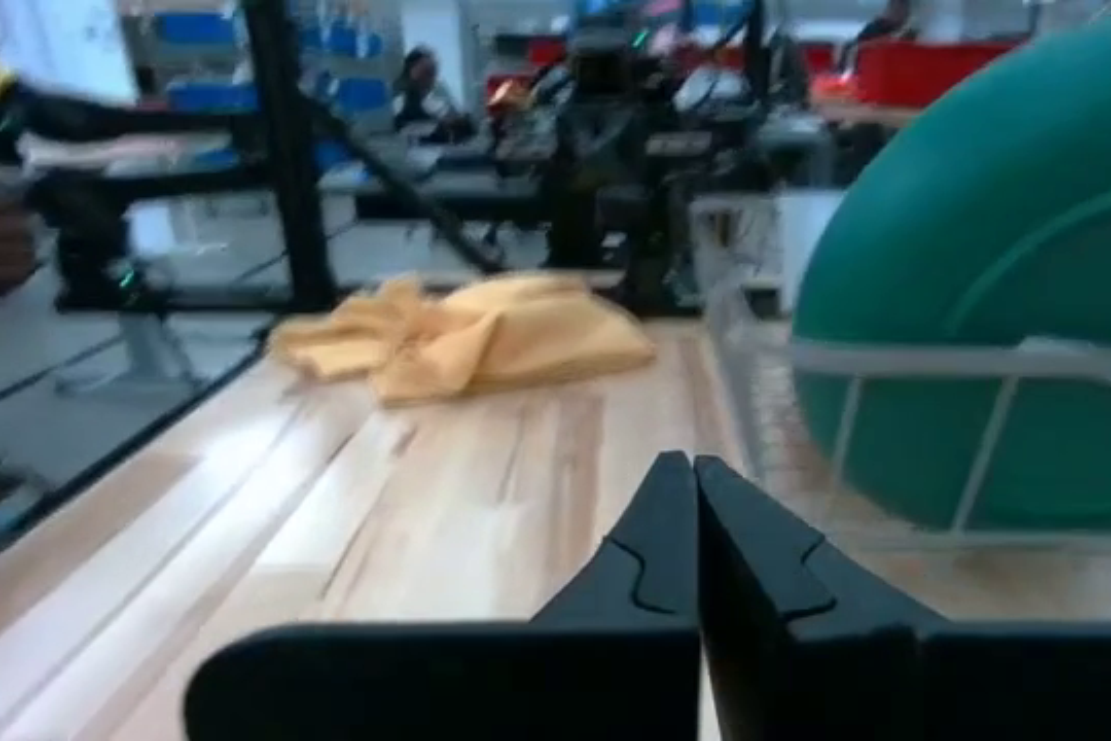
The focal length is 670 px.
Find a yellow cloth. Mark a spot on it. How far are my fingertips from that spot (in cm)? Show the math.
Where the fingertips would meet: at (706, 486), depth ≈ 10.9 cm
Yellow cloth: at (519, 332), depth ≈ 56.6 cm
Forward = object depth − fingertip depth = 56.6 − 10.9 = 45.7 cm
Right of the fingertips ≈ -11.4 cm
Down from the fingertips ≈ -5.2 cm
Distance = √(forward² + right² + down²) = √(45.7² + (-11.4)² + (-5.2)²) = 47.4 cm
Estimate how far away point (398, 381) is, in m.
0.552
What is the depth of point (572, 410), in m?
0.532
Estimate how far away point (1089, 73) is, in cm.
22.9
